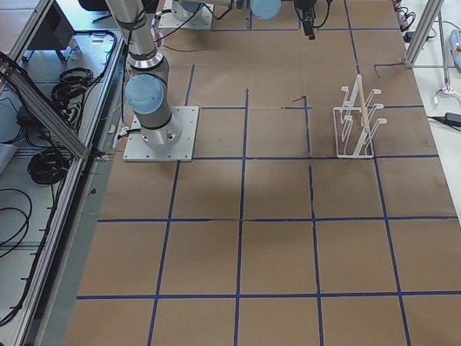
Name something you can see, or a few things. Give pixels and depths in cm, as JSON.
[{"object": "wooden rack dowel", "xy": [366, 130], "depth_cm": 102.9}, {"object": "white wire cup rack", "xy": [354, 131], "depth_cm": 122.5}]
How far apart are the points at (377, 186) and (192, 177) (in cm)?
65.0
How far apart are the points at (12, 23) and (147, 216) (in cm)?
127.1
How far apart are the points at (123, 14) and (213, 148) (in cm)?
50.2
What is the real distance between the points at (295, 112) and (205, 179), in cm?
44.5
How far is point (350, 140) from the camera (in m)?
1.214
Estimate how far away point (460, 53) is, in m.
1.500
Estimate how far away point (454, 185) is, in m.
1.205
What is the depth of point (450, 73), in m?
1.477
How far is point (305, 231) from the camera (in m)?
1.038
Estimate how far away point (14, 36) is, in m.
1.488
